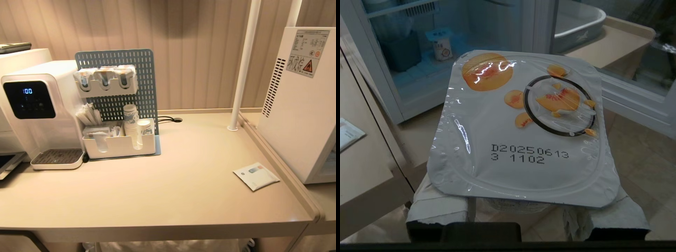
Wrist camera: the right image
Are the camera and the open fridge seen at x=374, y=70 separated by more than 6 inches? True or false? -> True
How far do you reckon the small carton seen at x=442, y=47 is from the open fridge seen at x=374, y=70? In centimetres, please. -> 20.3 centimetres
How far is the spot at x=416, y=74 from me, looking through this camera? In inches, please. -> 20.8 inches
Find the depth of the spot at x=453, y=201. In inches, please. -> 3.0 inches
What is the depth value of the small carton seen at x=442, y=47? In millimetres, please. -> 540 millimetres
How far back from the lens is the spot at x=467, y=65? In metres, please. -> 0.105 metres
